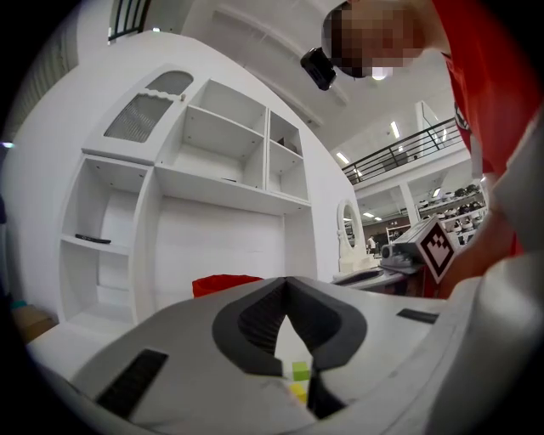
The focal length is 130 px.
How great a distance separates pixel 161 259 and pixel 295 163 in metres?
0.869

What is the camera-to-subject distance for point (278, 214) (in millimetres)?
792

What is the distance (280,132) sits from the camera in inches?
32.92

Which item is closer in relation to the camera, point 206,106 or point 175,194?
point 175,194

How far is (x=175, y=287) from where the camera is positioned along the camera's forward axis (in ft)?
1.343

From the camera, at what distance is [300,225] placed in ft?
2.302

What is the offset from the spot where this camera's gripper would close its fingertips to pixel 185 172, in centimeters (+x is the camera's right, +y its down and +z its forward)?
(-28.8, -18.9, 22.8)

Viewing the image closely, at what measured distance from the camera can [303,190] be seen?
2.338ft

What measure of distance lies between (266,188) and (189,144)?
0.490 m

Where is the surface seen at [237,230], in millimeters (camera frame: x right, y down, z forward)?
(-198, 73, 640)

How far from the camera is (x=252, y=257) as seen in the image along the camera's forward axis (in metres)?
0.655

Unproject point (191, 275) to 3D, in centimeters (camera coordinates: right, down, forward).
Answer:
(-36.2, 25.4, 46.2)

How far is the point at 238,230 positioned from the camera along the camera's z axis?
2.106 feet

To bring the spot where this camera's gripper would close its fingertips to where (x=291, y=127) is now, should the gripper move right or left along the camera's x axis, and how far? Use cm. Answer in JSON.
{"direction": "right", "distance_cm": 9.8}

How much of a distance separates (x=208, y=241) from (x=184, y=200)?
21.9cm

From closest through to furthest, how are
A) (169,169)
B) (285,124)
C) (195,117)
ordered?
(169,169) < (195,117) < (285,124)

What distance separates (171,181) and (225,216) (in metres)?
0.301

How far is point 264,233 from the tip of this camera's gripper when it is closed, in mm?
629

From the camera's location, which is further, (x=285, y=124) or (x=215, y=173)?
(x=285, y=124)

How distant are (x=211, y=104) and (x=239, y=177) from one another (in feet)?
1.663

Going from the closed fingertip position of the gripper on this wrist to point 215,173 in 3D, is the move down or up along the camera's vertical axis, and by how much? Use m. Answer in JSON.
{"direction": "up", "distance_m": 0.280}

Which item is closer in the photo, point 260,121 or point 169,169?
point 169,169

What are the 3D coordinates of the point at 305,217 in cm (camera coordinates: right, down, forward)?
(15.9, 0.3, 68.4)

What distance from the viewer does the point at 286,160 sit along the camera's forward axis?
0.754 m

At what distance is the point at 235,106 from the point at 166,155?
0.554 m

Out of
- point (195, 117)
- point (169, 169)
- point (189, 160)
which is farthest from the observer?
point (189, 160)

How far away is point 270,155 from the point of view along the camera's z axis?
71.2 cm
